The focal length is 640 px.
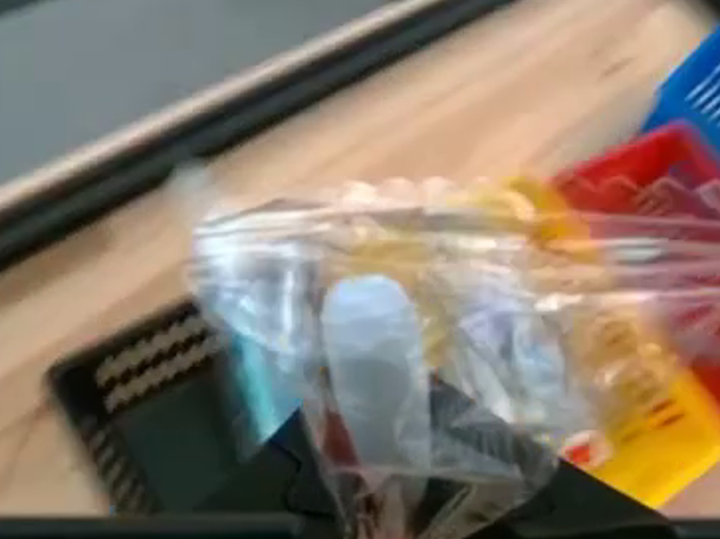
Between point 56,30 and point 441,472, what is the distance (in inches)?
61.56

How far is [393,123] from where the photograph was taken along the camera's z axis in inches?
15.23

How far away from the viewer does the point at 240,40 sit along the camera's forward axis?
4.958 feet

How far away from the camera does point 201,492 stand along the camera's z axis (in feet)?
0.84

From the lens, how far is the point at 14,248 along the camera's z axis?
279 millimetres

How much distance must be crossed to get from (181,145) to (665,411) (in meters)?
0.26

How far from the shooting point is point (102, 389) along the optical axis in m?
0.24

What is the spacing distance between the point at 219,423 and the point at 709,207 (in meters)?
0.29

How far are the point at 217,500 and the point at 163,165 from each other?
0.28 m

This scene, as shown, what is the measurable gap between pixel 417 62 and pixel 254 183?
0.488 ft

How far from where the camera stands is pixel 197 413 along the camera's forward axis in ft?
0.89

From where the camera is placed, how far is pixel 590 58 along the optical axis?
468mm

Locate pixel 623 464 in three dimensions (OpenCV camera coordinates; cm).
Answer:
(12.0, 9.0, 29.8)

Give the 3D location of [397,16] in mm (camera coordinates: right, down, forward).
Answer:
(23, -157, 404)

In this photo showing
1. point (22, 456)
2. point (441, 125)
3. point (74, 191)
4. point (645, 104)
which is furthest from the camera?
point (645, 104)

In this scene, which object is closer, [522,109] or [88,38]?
[522,109]

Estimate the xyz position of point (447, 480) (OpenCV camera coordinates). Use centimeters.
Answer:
(1.0, 2.4, 7.4)

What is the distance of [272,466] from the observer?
6.9cm

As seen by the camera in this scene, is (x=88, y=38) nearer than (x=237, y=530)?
No

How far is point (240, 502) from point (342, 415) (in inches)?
0.96

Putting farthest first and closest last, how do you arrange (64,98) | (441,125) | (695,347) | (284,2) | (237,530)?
(284,2), (64,98), (441,125), (695,347), (237,530)

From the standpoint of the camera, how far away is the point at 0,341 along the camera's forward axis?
0.875ft

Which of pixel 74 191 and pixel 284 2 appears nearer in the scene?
pixel 74 191
